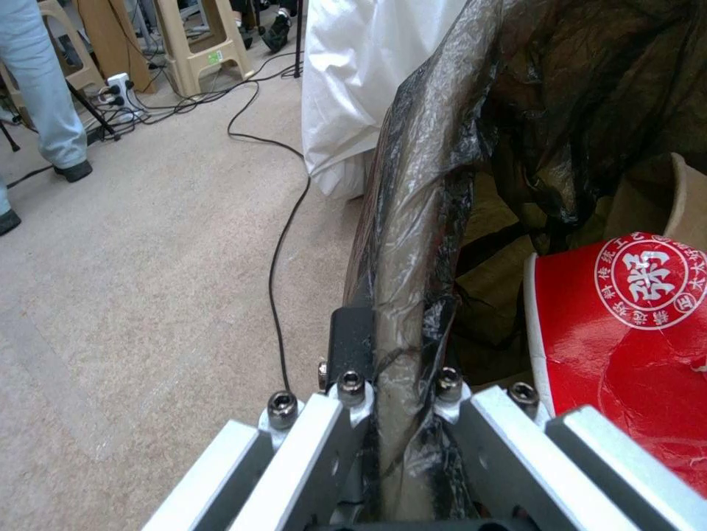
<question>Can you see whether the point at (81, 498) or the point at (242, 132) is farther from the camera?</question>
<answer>The point at (242, 132)</answer>
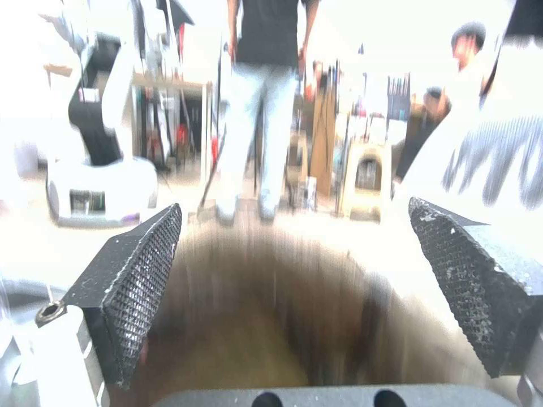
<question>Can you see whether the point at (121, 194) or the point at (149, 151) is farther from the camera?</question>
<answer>The point at (149, 151)</answer>
